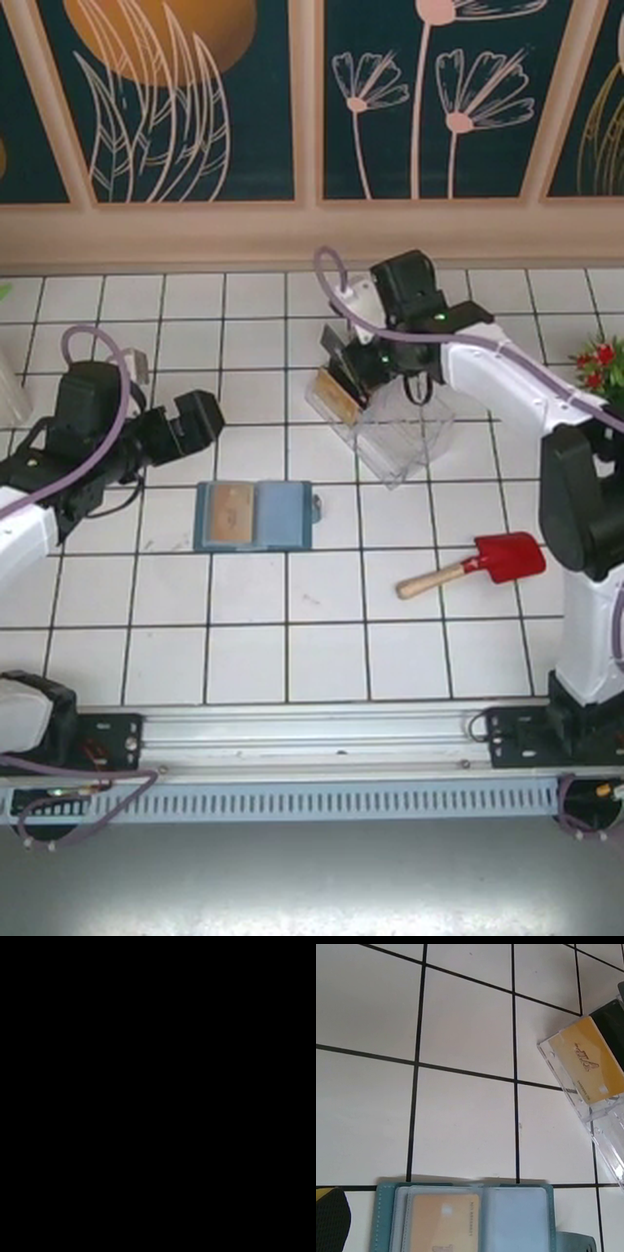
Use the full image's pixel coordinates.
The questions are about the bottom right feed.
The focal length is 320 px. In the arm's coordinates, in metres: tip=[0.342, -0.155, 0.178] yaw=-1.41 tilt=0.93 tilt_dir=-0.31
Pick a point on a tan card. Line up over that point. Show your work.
Tan card: at (442, 1225)
Going straight down, the gripper lands at: (379, 1200)
Offset right in the image ≈ 0.046 m
Offset up in the image ≈ -0.018 m
Image right, in the arm's axes = (cos(yaw), sin(yaw)) = (cos(-1.41), sin(-1.41)) = (0.160, -0.987)
Image up, in the arm's axes = (-sin(yaw), cos(yaw)) = (0.987, 0.160)
Move = offset right · image right + offset up · image up = 0.046 · (0.160, -0.987) + (-0.018) · (0.987, 0.160) = (-0.010, -0.048) m
Goal = tip + move = (0.342, -0.155) + (-0.010, -0.048) = (0.332, -0.203) m
Length of the move = √((-0.010)² + (-0.048)²) = 0.049 m
Lined up before the move (within 0.02 m)? 0.049 ≥ 0.02, so no
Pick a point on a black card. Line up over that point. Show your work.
Black card: at (622, 1043)
Going straight down, the gripper lands at: (379, 1200)
Offset right in the image ≈ 0.201 m
Offset up in the image ≈ 0.149 m
Image right, in the arm's axes = (cos(yaw), sin(yaw)) = (cos(-1.41), sin(-1.41)) = (0.160, -0.987)
Image up, in the arm's axes = (-sin(yaw), cos(yaw)) = (0.987, 0.160)
Move = offset right · image right + offset up · image up = 0.201 · (0.160, -0.987) + 0.149 · (0.987, 0.160) = (0.179, -0.175) m
Goal = tip + move = (0.342, -0.155) + (0.179, -0.175) = (0.521, -0.330) m
Length of the move = √(0.179² + (-0.175)²) = 0.250 m
Lined up before the move (within 0.02 m)? 0.250 ≥ 0.02, so no
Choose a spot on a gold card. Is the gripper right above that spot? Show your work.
Gold card: at (592, 1059)
Going straight down, the gripper lands at: (379, 1200)
Offset right in the image ≈ 0.186 m
Offset up in the image ≈ 0.138 m
Image right, in the arm's axes = (cos(yaw), sin(yaw)) = (cos(-1.41), sin(-1.41)) = (0.160, -0.987)
Image up, in the arm's axes = (-sin(yaw), cos(yaw)) = (0.987, 0.160)
Move = offset right · image right + offset up · image up = 0.186 · (0.160, -0.987) + 0.138 · (0.987, 0.160) = (0.166, -0.162) m
Goal = tip + move = (0.342, -0.155) + (0.166, -0.162) = (0.508, -0.317) m
Length of the move = √(0.166² + (-0.162)²) = 0.232 m
Lined up (within 0.02 m)? 0.232 ≥ 0.02, so no
